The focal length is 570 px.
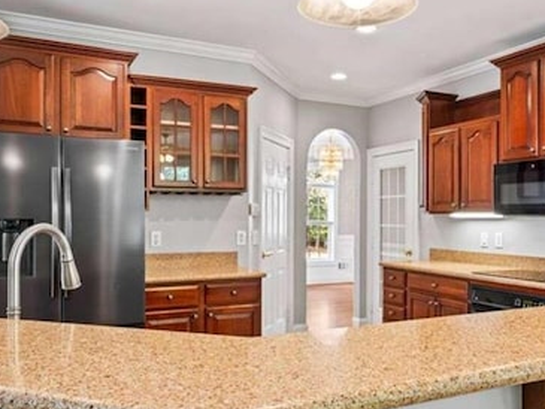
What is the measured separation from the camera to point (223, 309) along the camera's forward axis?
4118 mm

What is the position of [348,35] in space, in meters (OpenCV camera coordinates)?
(0.56, -1.24, 4.22)

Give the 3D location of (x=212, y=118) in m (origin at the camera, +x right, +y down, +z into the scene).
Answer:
(-0.45, -0.65, 4.44)

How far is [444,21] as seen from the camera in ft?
12.7

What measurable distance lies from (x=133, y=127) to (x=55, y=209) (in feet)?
3.59

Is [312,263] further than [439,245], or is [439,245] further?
[312,263]

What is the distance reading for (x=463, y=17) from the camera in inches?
149

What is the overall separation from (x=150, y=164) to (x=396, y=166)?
9.32 feet

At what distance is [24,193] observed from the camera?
10.5 ft

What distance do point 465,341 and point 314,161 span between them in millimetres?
8989

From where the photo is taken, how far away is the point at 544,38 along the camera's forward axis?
4152mm

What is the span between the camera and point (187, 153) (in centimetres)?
435

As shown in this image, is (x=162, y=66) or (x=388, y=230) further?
(x=388, y=230)

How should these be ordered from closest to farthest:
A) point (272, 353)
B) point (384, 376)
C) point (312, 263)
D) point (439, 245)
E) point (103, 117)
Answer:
point (384, 376), point (272, 353), point (103, 117), point (439, 245), point (312, 263)

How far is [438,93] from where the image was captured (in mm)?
5056

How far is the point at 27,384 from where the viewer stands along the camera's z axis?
3.02ft

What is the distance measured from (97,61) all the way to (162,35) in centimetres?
71

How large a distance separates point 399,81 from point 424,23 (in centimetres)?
168

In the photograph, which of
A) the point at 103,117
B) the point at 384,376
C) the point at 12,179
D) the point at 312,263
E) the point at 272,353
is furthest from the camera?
the point at 312,263

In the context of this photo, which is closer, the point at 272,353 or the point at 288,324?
the point at 272,353

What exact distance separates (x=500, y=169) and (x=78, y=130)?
294 cm

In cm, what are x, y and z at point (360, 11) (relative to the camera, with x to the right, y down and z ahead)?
(27, -59, 176)

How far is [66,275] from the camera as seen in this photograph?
5.01ft
